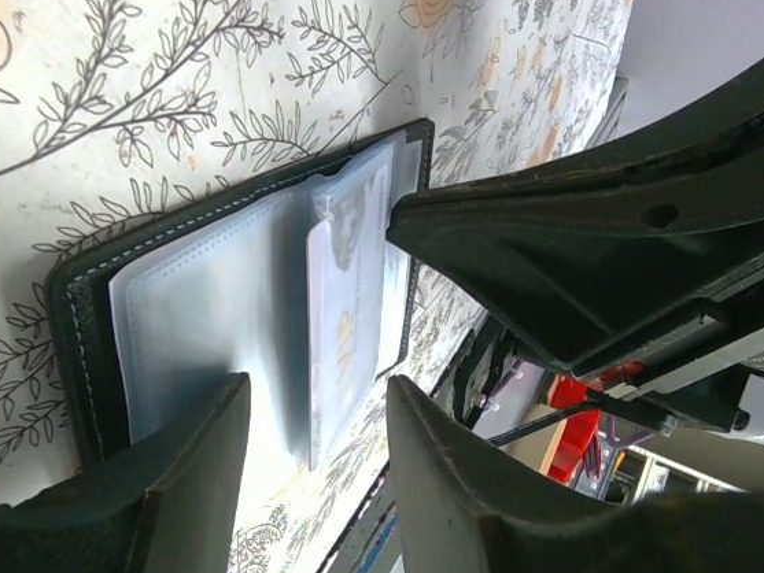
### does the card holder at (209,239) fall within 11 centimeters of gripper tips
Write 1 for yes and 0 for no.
1

